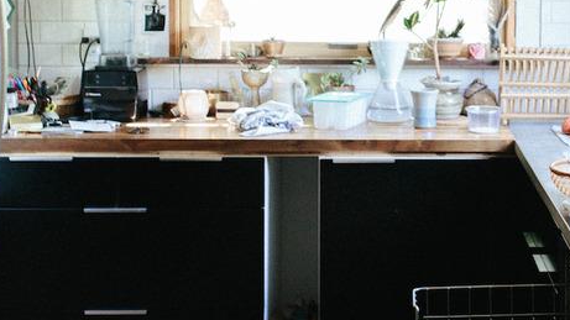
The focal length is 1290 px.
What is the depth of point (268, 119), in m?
4.328
